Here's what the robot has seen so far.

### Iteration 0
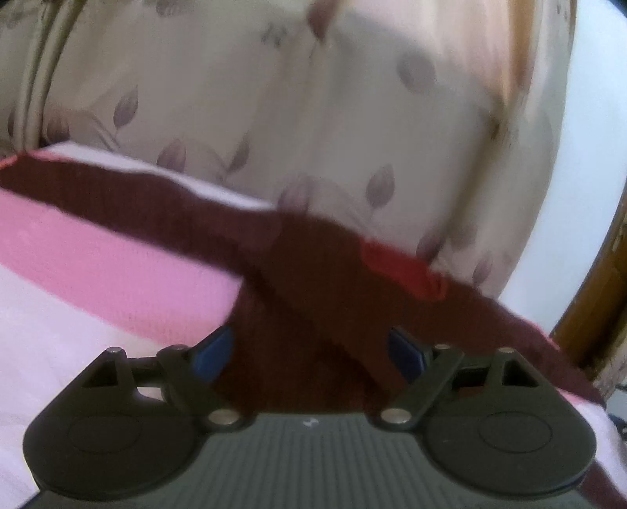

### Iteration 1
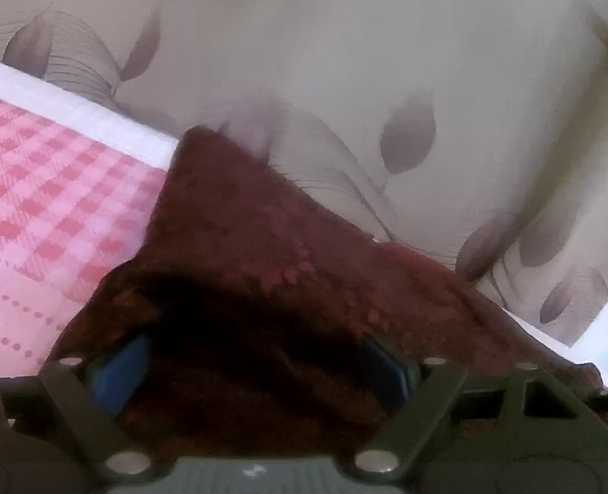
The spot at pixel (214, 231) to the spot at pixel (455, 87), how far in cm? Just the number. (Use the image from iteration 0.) 47.1
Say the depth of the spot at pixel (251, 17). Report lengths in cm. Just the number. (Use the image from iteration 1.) 32.8
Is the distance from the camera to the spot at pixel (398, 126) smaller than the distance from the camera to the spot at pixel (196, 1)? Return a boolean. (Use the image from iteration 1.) False
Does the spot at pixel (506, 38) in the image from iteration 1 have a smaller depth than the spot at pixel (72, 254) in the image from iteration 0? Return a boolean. False
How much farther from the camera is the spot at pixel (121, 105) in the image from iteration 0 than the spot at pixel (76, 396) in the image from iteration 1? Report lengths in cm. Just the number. 32.4
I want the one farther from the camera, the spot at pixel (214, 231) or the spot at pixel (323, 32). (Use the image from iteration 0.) spot at pixel (323, 32)
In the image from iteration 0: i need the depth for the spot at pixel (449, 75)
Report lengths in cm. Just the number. 40.3
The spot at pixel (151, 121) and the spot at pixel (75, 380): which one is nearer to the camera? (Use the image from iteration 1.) spot at pixel (75, 380)
